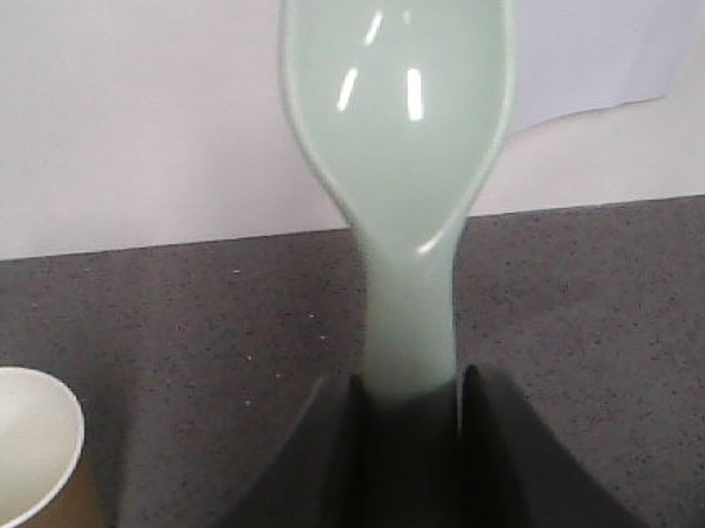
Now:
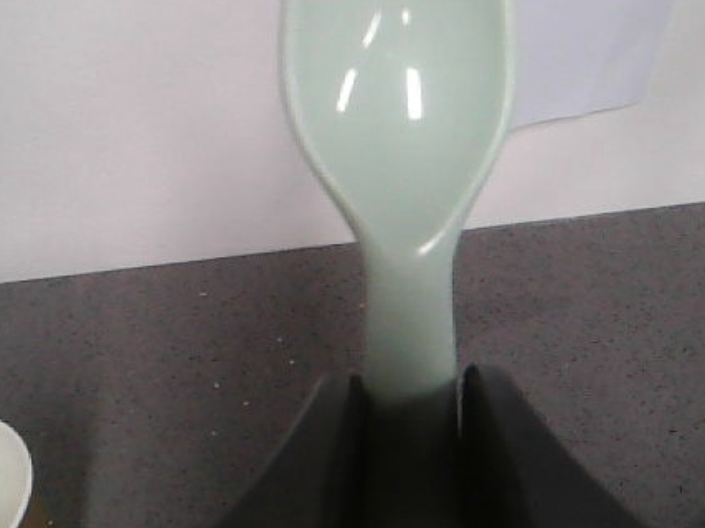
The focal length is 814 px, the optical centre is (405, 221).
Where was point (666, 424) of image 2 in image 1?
[688, 405]
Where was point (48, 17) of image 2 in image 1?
out of view
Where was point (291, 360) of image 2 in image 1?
[322, 335]
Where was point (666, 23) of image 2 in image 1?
[695, 13]
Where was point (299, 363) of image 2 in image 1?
[330, 339]
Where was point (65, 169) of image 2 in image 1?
[107, 146]
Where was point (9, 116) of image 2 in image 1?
[56, 93]
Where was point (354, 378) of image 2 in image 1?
on the gripper
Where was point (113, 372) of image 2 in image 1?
[150, 342]
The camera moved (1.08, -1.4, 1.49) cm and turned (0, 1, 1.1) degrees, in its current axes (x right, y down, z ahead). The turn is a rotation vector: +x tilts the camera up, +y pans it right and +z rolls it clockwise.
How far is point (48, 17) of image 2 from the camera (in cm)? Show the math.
Match in image 1: out of view, so can't triangulate
Depth ≈ 49.1 cm
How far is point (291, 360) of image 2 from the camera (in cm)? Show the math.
Match in image 1: (322, 335)
Lens distortion: small
Without the rotation = (322, 335) rotated by (0, -1, -1.1) degrees = (310, 337)
Disparity in y = 337 - 360 = -23 px
Pixels from centre = 337 - 221 = 116 px
Depth = (focal length * move down - pixels from centre * move ahead) / disparity = (814 * (-1.4) - 116 * 1.49) / (-23) = (-1139.6 - 172.84) / (-23) = -1312.44 / (-23) = 57.1 cm
